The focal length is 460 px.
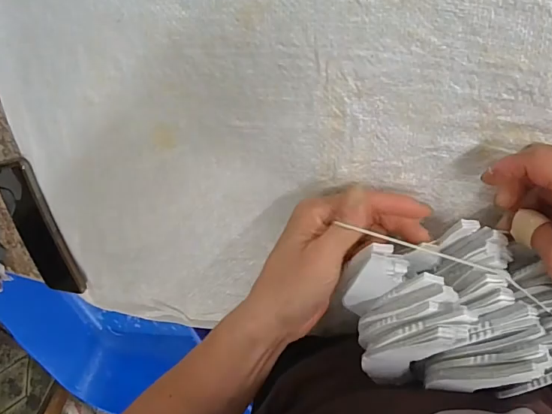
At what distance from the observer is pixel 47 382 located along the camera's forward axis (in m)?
2.363

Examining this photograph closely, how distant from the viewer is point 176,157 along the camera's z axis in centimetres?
35.5

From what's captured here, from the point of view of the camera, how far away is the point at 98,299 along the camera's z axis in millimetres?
500

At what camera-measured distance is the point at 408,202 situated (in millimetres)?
274

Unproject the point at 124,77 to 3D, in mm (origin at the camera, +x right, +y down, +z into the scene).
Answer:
(-120, -97, 330)

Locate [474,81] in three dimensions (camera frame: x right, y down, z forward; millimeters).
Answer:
(112, -76, 247)

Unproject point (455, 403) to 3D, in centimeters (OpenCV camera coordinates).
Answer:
(10.5, 12.1, 24.9)

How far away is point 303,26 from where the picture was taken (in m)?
0.266

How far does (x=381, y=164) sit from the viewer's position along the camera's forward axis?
30.0 centimetres

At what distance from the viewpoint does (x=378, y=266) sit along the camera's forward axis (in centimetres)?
24.6

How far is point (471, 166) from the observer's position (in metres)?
0.276

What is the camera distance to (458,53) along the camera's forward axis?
241mm
